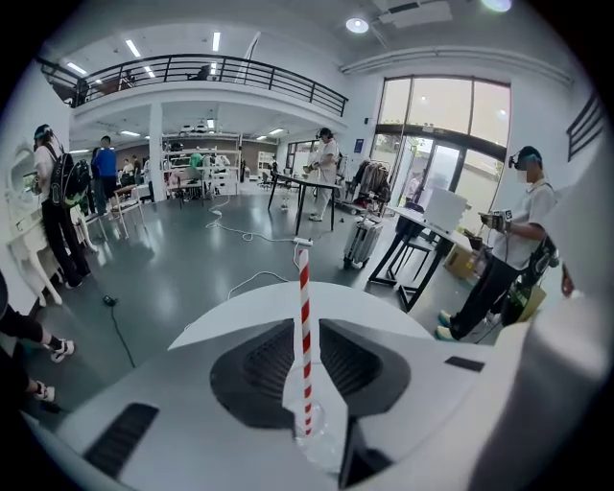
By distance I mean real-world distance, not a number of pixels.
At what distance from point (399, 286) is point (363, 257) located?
0.53 metres

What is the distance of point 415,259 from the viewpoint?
77.83 inches

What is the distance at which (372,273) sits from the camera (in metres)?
1.36

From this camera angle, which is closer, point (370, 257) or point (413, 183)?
point (370, 257)

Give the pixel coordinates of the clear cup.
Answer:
(313, 431)

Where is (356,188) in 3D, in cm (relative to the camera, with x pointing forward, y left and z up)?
(392.8, -151.5, 176.7)

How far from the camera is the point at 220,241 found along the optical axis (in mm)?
1569

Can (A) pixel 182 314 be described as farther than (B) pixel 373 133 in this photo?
No

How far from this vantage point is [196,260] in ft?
3.99

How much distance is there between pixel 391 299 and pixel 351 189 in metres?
3.71

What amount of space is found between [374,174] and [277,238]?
302.2 centimetres

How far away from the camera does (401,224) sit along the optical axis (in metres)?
1.49

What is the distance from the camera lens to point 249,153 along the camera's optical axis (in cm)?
506.4

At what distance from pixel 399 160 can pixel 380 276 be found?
10.959 feet

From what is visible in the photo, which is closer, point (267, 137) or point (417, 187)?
point (417, 187)

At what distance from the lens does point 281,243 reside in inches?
68.17

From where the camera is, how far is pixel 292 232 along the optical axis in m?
2.04

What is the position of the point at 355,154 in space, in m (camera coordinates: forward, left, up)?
(3.703, -1.496, 2.771)
